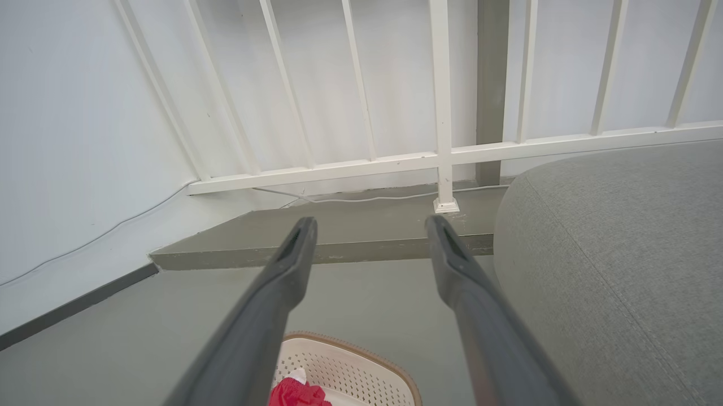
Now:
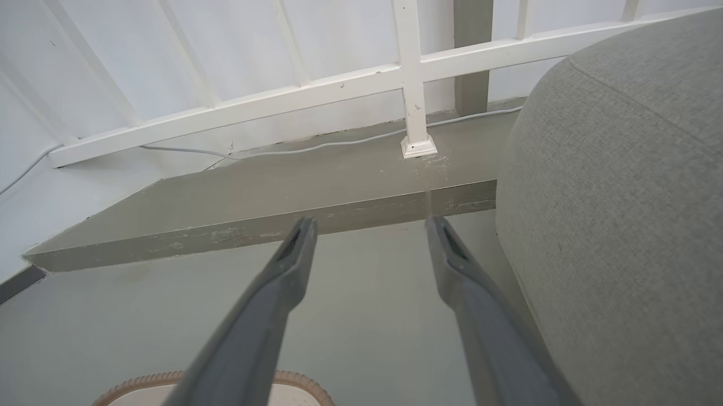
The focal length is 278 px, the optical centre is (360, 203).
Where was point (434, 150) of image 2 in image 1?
[457, 209]
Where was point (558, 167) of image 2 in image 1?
[514, 224]
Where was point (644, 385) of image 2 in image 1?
[537, 312]
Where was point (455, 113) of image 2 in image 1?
[475, 182]
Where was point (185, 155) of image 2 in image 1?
[272, 195]
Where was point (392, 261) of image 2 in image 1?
[424, 283]
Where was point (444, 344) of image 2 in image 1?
[456, 335]
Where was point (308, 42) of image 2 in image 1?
[373, 128]
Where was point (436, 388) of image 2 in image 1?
[450, 358]
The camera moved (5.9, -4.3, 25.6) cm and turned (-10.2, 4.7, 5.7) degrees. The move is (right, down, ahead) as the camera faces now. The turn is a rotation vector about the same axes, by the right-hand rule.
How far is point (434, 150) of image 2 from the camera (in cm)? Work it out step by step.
Same point in image 1: (457, 209)
Lens distortion: small
Without the rotation = (457, 209) rotated by (10.2, -4.7, -5.7) degrees = (431, 151)
Disparity in x = 431 - 434 = -3 px, too small to triangulate
Depth by eye ≈ 59.7 cm
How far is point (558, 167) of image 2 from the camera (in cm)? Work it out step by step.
Same point in image 1: (514, 224)
Lens distortion: small
Without the rotation = (514, 224) rotated by (10.2, -4.7, -5.7) degrees = (485, 161)
Disparity in x = 485 - 558 = -73 px
Pixels from centre = 485 - 360 = 125 px
Depth = (focal length * move right - pixels from centre * move ahead) / disparity = (278 * 5.9 - 125 * 25.6) / (-73) = (1640.2 - 3200) / (-73) = -1559.8 / (-73) = 21.4 cm
